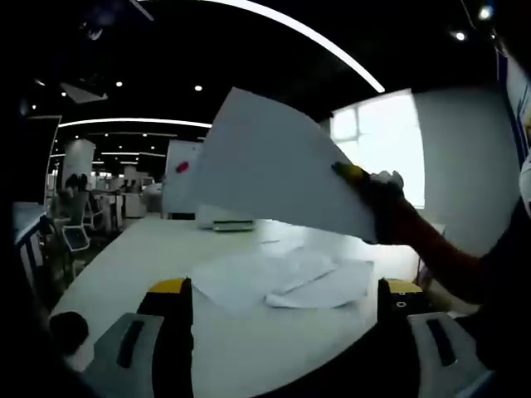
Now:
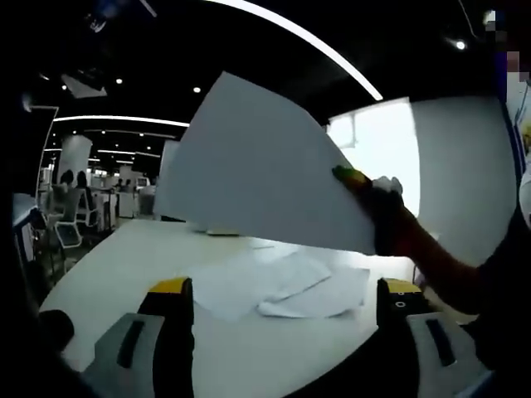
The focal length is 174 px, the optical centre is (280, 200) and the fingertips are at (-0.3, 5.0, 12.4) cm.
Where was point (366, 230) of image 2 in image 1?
[365, 220]
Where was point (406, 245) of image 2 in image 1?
[406, 234]
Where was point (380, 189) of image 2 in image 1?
[378, 182]
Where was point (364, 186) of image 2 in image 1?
[362, 180]
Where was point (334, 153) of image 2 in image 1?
[334, 152]
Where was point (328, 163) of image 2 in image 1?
[328, 161]
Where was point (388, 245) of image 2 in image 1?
[389, 235]
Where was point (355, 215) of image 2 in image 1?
[354, 206]
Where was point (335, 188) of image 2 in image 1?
[334, 183]
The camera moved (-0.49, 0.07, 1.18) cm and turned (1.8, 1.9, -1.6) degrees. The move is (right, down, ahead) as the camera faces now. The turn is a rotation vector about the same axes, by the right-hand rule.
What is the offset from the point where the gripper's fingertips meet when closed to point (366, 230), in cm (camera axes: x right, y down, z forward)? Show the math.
Match in image 1: (365, 220)
Lens distortion: small
Corrected for the turn = (365, 220) rotated by (-1.8, -1.9, 1.6) degrees = (358, 227)
Disparity in x = 358 - 366 = -8 px, too small to triangulate
Depth ≈ 24.8 cm
Right of the camera ≈ 13.5 cm
Down from the camera ≈ 4.9 cm
Offset = (right, down, depth) - fingertips = (13.5, 4.9, 24.8) - (-0.3, 5.0, 12.4) = (13.8, -0.1, 12.4) cm
Between the fingers? no
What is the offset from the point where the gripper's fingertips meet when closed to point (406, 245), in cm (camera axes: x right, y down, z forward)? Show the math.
Match in image 1: (406, 234)
Lens distortion: too large to triangulate
Depth ≈ 24.0 cm
Right of the camera ≈ 22.1 cm
Down from the camera ≈ 8.0 cm
Offset = (right, down, depth) - fingertips = (22.1, 8.0, 24.0) - (-0.3, 5.0, 12.4) = (22.4, 3.0, 11.6) cm
Between the fingers? no
